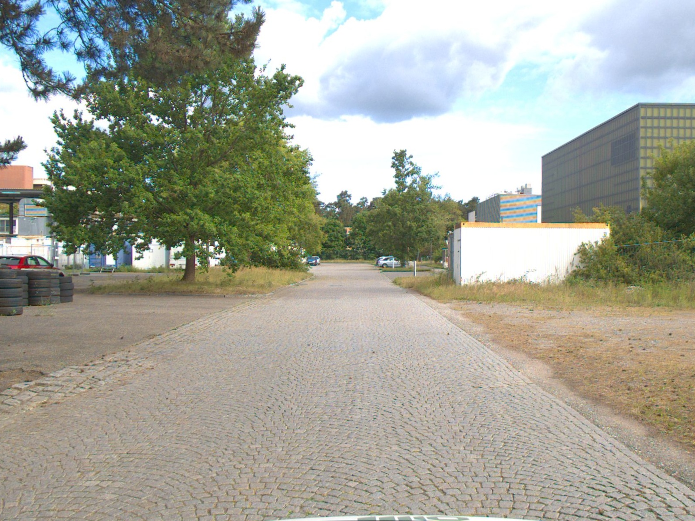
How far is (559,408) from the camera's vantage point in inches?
278

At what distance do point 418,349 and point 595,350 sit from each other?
2.94 meters

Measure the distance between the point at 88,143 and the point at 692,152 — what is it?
2480cm

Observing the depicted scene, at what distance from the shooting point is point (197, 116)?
2784 cm

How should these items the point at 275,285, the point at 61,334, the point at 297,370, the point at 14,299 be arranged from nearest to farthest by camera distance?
the point at 297,370 → the point at 61,334 → the point at 14,299 → the point at 275,285

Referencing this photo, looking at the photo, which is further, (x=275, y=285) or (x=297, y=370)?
(x=275, y=285)

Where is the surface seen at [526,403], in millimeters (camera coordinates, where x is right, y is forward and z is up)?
(1889, 7338, -1439)

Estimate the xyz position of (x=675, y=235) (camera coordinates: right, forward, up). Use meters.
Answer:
(13.94, 29.25, 1.01)

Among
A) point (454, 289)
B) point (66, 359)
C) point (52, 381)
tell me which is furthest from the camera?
point (454, 289)

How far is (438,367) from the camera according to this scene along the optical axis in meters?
9.76

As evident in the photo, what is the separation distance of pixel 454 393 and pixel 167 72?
586cm

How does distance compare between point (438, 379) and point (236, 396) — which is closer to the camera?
point (236, 396)

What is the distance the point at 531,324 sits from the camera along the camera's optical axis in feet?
52.1

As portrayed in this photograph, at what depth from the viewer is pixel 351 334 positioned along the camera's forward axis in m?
13.7

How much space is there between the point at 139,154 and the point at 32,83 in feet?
66.6

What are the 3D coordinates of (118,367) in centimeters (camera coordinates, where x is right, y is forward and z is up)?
(-312, 970, -139)

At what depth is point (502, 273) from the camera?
2834 centimetres

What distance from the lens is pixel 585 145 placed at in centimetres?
5208

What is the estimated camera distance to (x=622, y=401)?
7372mm

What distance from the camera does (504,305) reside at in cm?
2127

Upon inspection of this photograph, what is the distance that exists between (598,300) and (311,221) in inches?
1364

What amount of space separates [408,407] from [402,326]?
8.14 meters

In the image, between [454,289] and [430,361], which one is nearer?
[430,361]
